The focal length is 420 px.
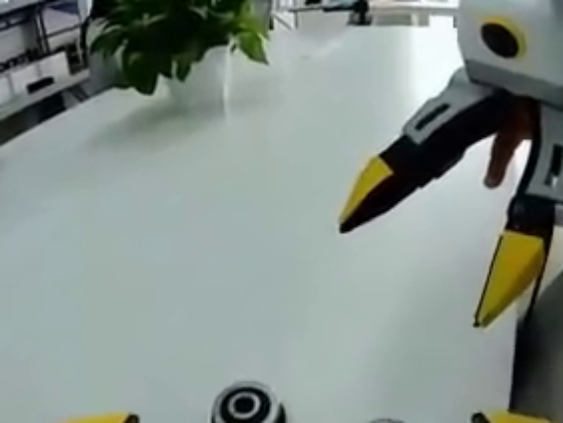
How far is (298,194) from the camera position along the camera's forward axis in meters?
0.488

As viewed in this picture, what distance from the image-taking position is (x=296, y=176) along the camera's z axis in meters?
0.528

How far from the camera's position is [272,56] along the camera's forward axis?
1.284 meters

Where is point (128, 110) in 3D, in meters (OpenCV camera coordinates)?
(-0.378, -0.247, 0.973)

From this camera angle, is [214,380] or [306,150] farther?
[306,150]

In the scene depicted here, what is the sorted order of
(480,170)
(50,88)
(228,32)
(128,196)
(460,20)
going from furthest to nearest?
(50,88) > (228,32) > (128,196) > (480,170) > (460,20)

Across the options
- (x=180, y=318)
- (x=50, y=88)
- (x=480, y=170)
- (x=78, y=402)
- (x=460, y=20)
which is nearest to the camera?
(x=460, y=20)

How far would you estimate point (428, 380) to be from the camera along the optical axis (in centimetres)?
25.1

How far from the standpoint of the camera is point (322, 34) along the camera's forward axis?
1.597 meters

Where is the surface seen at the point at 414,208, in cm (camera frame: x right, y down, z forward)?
(13.9, -0.4, 42.8)

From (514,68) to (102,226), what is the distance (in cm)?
46.8

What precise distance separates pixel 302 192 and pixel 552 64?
0.342 m

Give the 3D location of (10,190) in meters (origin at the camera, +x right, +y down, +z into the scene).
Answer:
(-0.503, -0.043, 0.667)

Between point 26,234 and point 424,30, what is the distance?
1538mm

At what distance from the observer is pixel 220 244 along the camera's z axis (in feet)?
1.388

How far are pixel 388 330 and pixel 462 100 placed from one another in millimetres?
170

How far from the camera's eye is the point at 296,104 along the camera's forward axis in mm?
790

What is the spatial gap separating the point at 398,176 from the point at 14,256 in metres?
0.483

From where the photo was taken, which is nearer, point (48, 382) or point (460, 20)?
point (460, 20)

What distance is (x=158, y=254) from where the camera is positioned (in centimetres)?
42.4

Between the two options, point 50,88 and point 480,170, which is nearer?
point 480,170

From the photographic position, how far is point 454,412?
0.738 feet

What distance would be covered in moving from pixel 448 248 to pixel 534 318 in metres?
0.111
